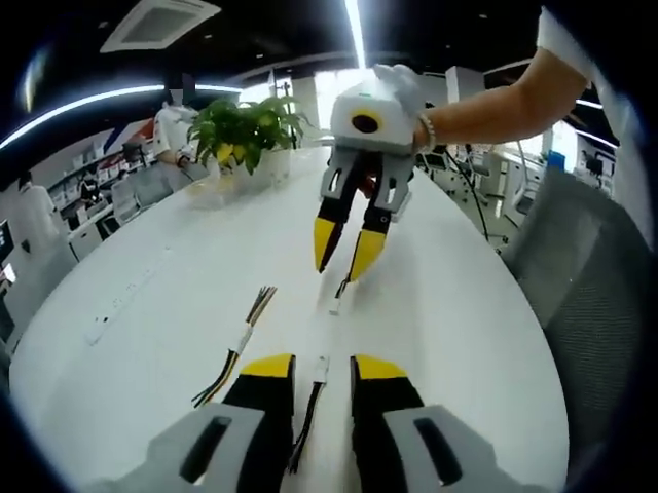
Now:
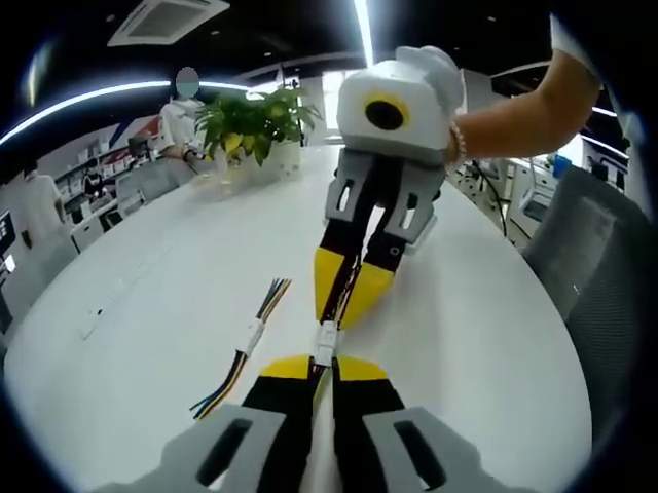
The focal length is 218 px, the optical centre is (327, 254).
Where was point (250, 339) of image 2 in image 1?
[240, 340]
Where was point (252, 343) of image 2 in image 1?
[242, 343]
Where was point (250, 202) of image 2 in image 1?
[242, 211]
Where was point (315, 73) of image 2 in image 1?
[307, 73]
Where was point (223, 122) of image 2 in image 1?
[215, 132]
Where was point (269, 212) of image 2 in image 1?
[260, 220]
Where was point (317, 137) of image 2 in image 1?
[307, 140]
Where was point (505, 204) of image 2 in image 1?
[499, 200]
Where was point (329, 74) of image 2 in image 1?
[321, 74]
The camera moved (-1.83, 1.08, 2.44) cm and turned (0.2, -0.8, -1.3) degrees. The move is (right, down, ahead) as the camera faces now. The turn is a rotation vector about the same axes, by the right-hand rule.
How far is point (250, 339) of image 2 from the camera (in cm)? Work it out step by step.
In image 1: (240, 340)
Lens distortion: too large to triangulate
Depth ≈ 15.4 cm
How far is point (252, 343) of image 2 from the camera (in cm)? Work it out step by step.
In image 1: (242, 343)
Lens distortion: too large to triangulate
Depth ≈ 15.4 cm
